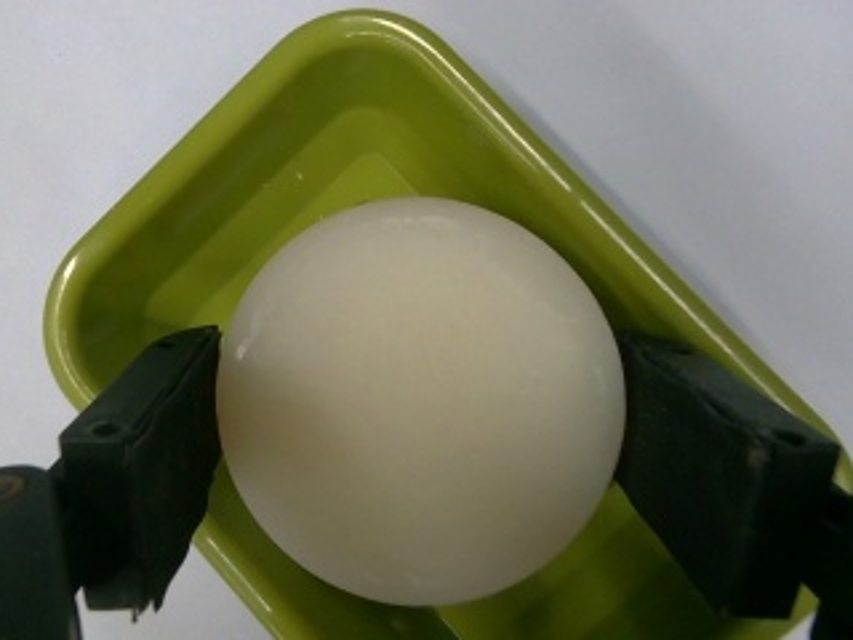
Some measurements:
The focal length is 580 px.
[INFO] the round cream-coloured soap_width: 53 mm.
